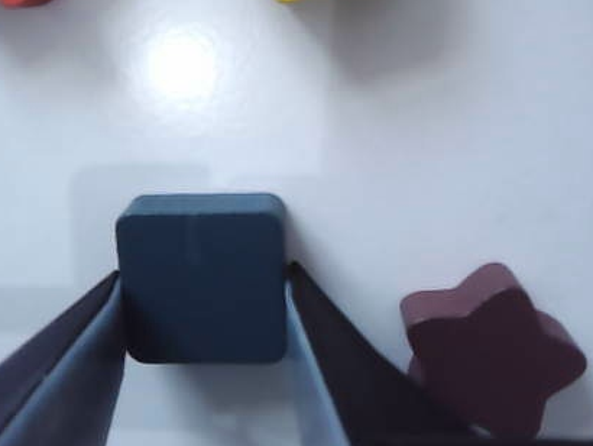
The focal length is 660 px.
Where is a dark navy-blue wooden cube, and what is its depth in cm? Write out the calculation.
Pixel: (201, 255)
Endpoints: (122, 278), (284, 278)
Size in pixels = 284 - 122 = 162 px
Physical size ≈ 2.8 cm
Distance = focal length · physical size / size in pixels = 660 · 2.8 / 162 = 11.4 cm
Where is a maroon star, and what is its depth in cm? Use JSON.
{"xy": [493, 356], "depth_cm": 13.1}
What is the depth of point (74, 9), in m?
0.134
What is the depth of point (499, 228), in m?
0.136
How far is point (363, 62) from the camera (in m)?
0.130
